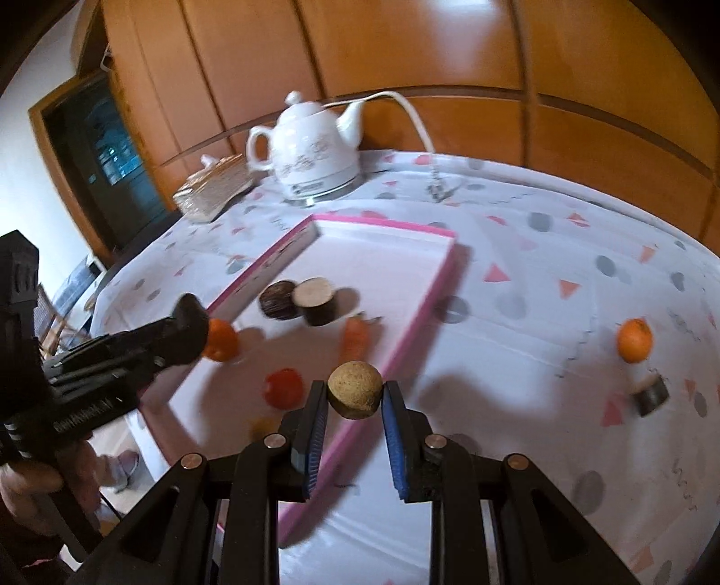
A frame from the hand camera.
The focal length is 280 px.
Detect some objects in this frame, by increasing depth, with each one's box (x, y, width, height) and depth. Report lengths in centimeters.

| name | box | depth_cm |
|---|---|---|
| red tomato | [263, 368, 41, 42] | 17.9 |
| orange carrot | [339, 312, 40, 52] | 20.4 |
| dark brown walnut | [259, 280, 40, 40] | 24.5 |
| white tray with pink rim | [131, 215, 324, 282] | 26.8 |
| white ceramic electric kettle | [246, 91, 117, 112] | 37.5 |
| woven tissue box | [173, 154, 80, 69] | 50.2 |

